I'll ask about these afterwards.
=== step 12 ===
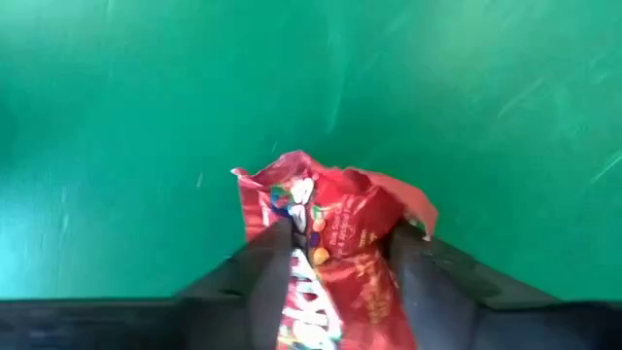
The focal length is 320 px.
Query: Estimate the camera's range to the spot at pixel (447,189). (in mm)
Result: 111
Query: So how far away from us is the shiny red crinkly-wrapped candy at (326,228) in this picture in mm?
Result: 96
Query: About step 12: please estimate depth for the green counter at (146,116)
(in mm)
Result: 119
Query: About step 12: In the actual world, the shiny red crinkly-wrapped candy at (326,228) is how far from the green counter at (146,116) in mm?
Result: 81
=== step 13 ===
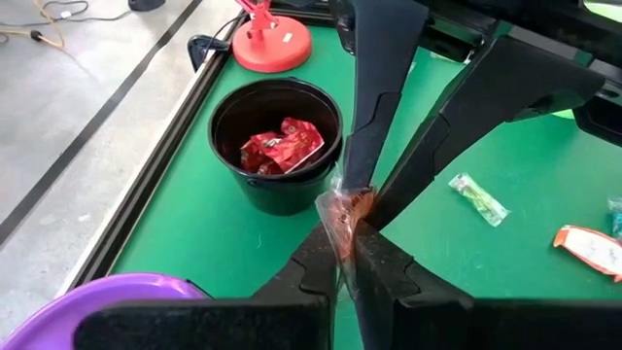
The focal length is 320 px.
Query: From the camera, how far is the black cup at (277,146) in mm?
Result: 371
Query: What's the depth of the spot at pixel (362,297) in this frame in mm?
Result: 80
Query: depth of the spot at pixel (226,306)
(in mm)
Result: 35
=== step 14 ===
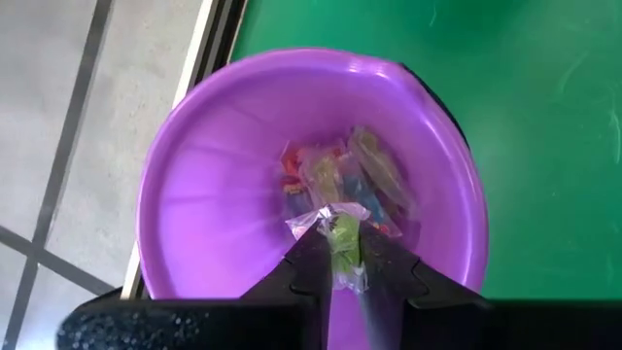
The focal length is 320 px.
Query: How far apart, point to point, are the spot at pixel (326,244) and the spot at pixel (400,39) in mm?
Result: 233
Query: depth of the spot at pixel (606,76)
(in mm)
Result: 232
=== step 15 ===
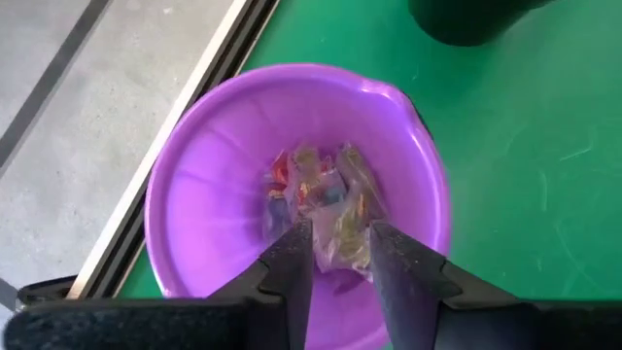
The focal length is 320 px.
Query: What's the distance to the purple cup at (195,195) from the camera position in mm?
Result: 208
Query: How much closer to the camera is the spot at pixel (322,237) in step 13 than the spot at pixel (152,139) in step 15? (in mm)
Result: 1129
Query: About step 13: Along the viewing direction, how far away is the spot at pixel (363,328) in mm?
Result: 81
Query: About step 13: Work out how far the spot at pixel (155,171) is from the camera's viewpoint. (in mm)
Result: 435
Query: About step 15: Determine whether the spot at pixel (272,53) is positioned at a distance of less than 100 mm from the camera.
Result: No.
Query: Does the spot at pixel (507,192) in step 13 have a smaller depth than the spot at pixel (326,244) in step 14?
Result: No.
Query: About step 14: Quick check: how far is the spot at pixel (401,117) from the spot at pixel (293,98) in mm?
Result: 64
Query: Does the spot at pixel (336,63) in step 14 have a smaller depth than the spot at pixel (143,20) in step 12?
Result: No.
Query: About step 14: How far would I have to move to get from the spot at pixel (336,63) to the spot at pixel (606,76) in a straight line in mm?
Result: 229
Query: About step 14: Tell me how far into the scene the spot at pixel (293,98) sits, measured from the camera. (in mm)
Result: 178
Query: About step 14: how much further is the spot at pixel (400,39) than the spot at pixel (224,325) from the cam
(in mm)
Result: 227
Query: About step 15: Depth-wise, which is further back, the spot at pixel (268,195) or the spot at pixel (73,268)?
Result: spot at pixel (73,268)
